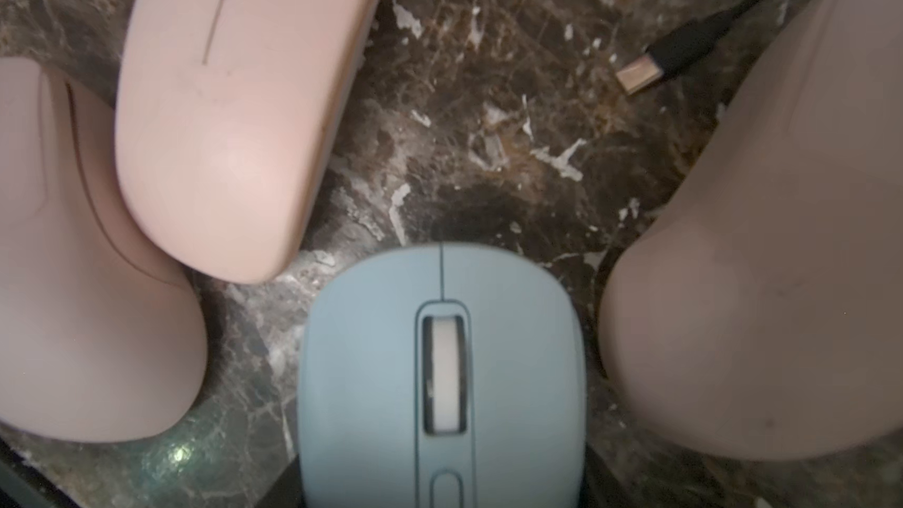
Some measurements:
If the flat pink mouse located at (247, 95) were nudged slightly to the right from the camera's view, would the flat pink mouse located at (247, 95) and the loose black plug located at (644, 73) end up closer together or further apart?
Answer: closer together
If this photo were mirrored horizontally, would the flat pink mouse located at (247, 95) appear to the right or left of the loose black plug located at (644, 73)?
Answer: right
